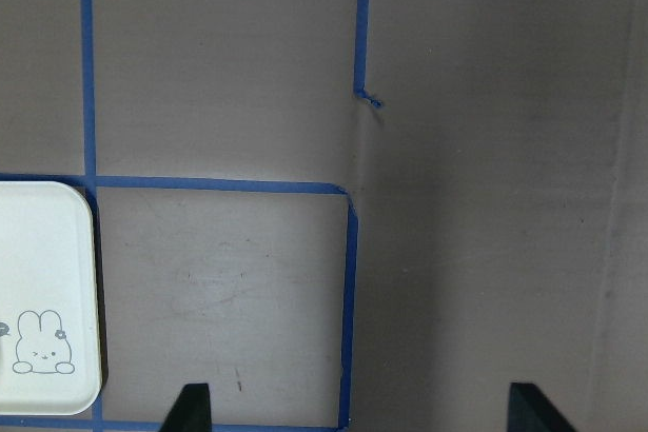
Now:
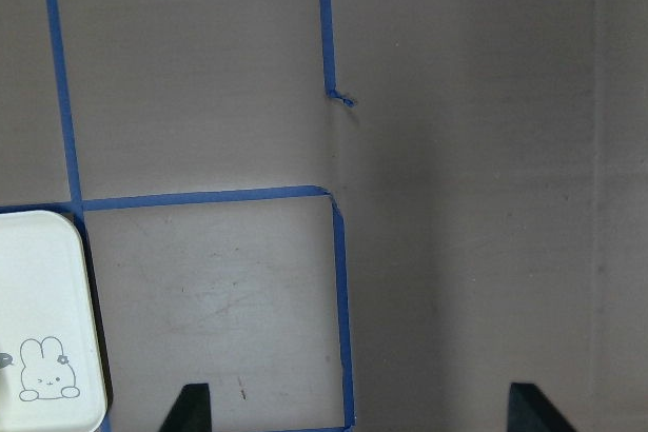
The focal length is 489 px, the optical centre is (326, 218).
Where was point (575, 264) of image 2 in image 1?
[583, 288]
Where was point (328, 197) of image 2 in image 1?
[345, 197]
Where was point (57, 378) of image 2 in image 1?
[53, 353]
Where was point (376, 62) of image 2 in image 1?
[407, 66]
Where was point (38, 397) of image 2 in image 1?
[31, 370]
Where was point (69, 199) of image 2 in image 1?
[82, 173]
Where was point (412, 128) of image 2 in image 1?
[436, 135]
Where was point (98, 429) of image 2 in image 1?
[90, 408]
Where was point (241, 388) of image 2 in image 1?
[238, 379]
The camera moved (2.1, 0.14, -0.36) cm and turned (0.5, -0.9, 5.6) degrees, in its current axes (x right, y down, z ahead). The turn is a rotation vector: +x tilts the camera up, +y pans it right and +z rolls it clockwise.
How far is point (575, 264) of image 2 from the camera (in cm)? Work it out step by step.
Match in image 1: (583, 288)
Lens distortion: small
Corrected for the turn = (583, 288) rotated by (-0.5, 0.9, -5.6) degrees = (599, 267)
Shift in x = 599 - 575 = 24 px
Pixels from centre = 599 - 326 = 273 px
Depth = (focal length * move right - pixels from centre * move ahead) / shift = (489 * 2.1 - 273 * (-0.36)) / 24 = (1026.9 - (-98.28)) / 24 = 1125.18 / 24 = 46.9 cm
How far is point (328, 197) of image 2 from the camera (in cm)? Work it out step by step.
Match in image 1: (345, 197)
Lens distortion: small
Corrected for the turn = (345, 197) rotated by (-0.5, 0.9, -5.6) degrees = (351, 199)
Shift in x = 351 - 328 = 23 px
Pixels from centre = 351 - 326 = 25 px
Depth = (focal length * move right - pixels from centre * move ahead) / shift = (489 * 2.1 - 25 * (-0.36)) / 23 = (1026.9 - (-9)) / 23 = 1035.9 / 23 = 45.0 cm
